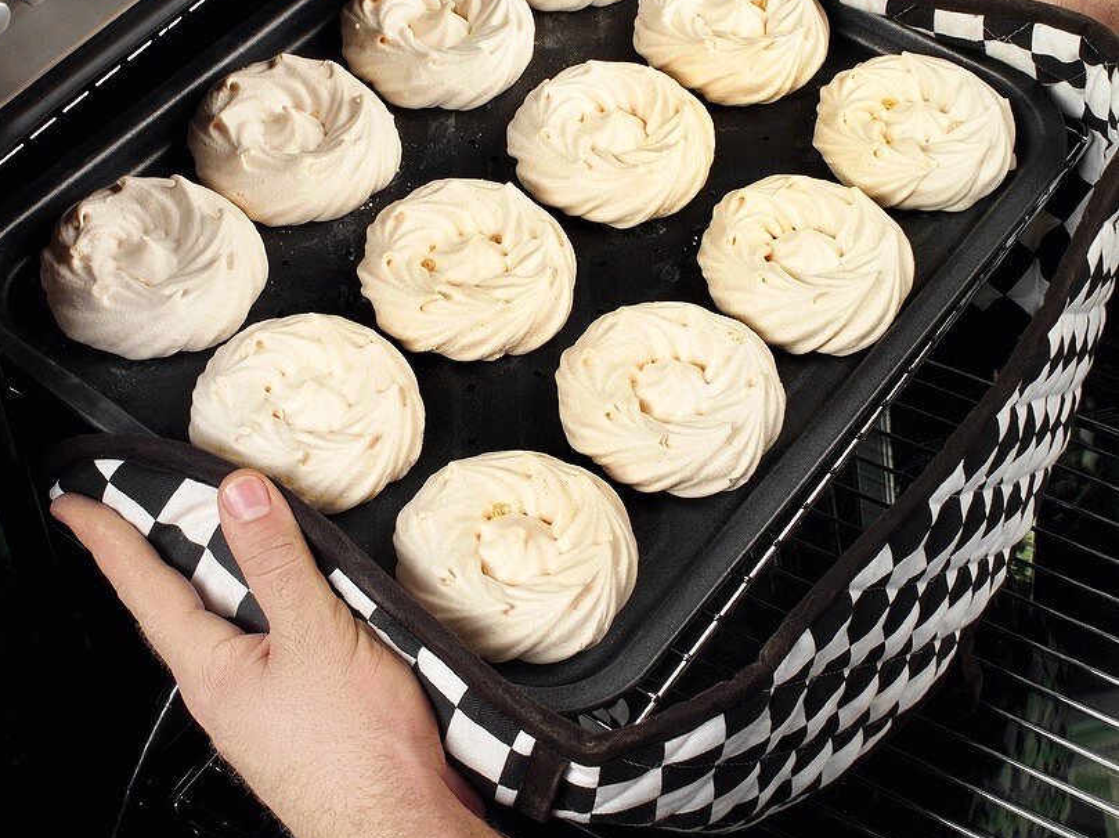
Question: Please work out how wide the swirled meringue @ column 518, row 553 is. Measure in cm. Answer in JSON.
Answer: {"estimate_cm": 8.5}

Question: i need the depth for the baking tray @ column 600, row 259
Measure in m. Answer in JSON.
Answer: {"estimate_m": 1.052}

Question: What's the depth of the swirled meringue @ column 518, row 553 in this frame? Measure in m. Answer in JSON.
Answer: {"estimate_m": 0.916}

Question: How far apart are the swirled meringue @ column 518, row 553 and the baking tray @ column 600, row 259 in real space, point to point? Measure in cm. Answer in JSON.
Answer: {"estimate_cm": 17.0}

